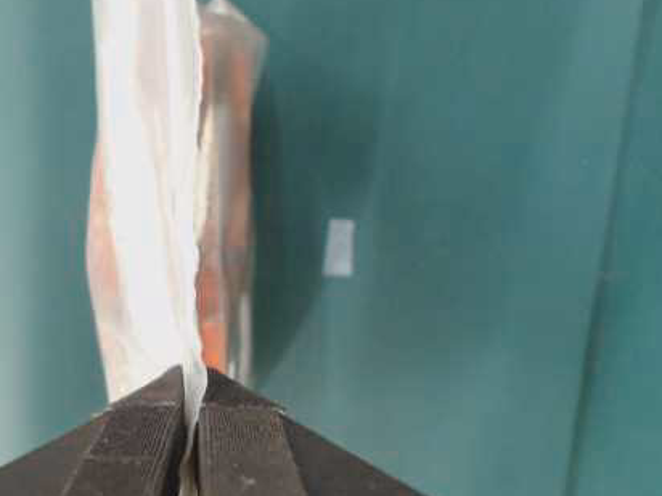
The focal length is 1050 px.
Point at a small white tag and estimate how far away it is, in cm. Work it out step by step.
Pixel: (339, 248)
Endpoints: (337, 278), (340, 219)
Size in the image = √((340 - 337)² + (278 - 219)²) = 59 px
Actual size ≈ 1.9 cm
Distance from the camera = focal length · actual size / size in the image = 1050 · 1.9 / 59 = 33.8 cm
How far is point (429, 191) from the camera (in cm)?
33.2
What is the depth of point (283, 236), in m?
0.337
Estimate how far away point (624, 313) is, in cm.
34.7
